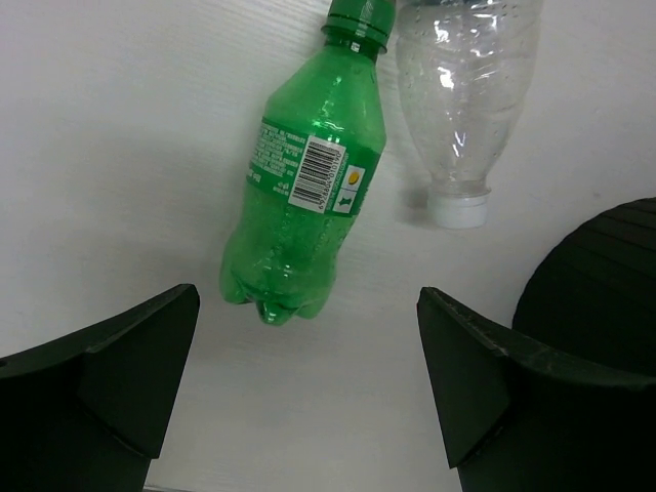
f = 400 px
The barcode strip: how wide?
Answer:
0.016 m or so.
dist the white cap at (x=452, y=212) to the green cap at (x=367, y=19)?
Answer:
It's about 0.101 m.
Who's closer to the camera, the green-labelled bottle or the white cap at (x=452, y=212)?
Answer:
The green-labelled bottle, it seems.
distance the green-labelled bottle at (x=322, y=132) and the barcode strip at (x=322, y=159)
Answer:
0.011 m or so.
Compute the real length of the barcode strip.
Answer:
My estimate is 0.030 m.
